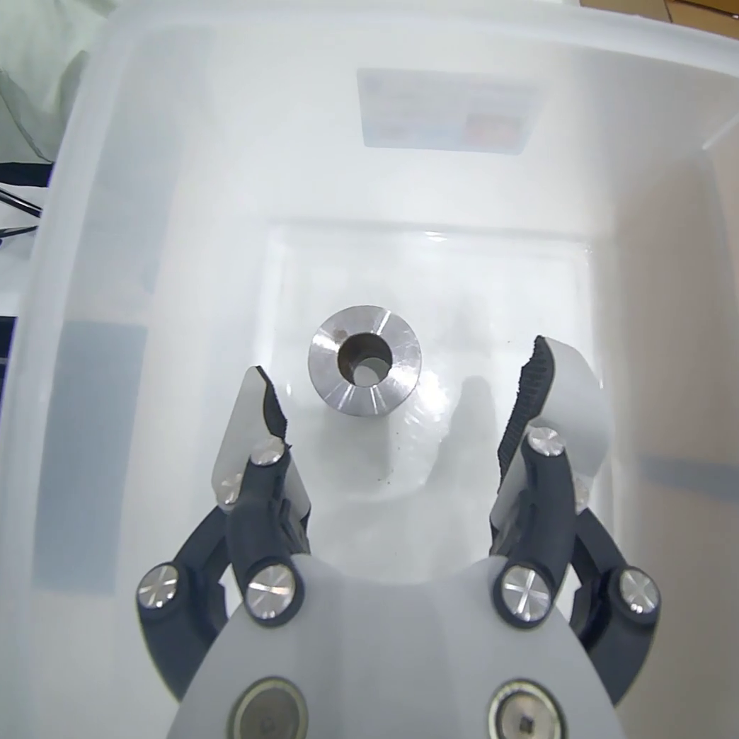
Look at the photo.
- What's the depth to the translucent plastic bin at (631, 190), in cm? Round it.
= 14
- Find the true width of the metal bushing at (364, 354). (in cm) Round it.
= 4
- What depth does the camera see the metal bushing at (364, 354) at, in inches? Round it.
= 5
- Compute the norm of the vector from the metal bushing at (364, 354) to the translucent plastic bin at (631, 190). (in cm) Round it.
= 13
